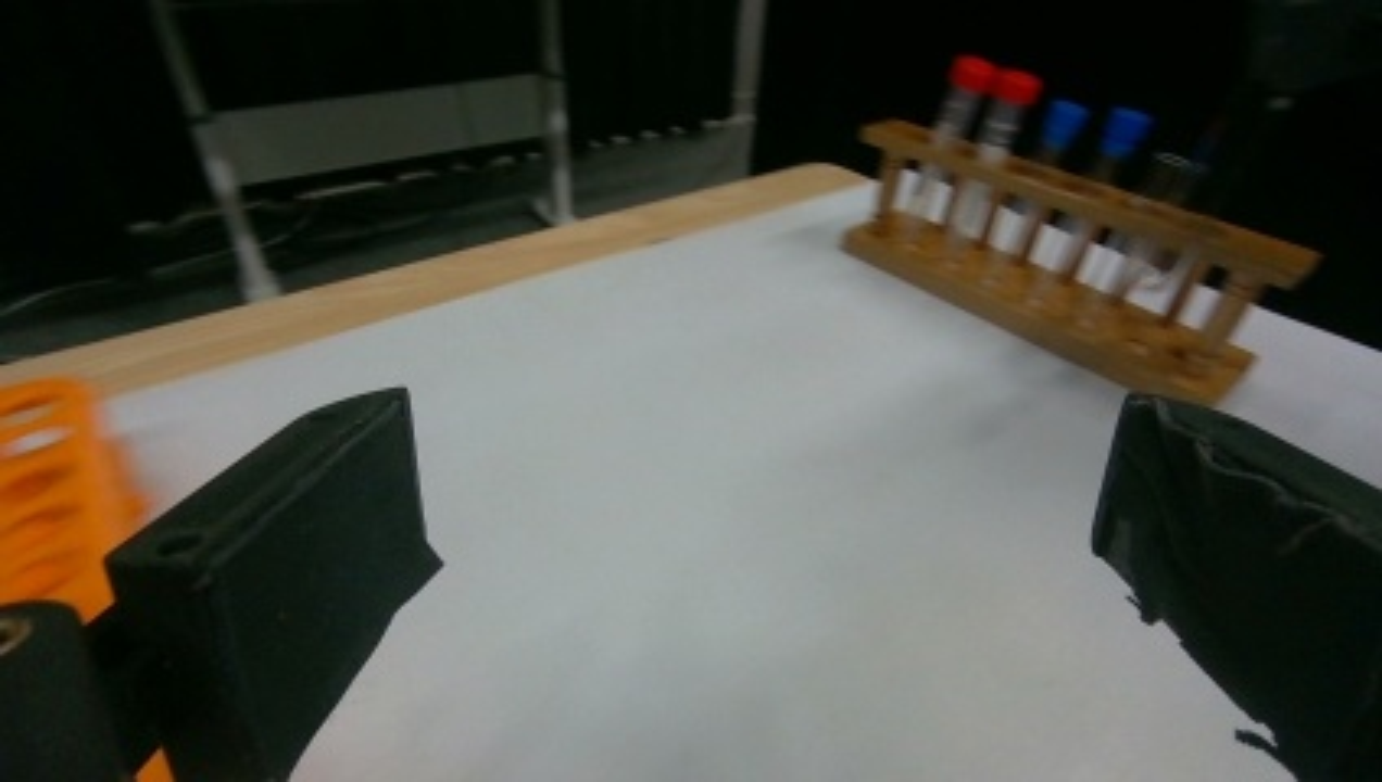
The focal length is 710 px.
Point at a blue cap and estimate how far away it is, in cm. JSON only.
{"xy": [1129, 122], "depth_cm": 35.1}
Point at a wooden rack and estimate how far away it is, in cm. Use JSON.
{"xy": [1168, 356], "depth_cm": 38.0}
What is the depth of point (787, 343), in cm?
39.7
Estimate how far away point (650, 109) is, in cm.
243.8
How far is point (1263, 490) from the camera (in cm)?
6.6
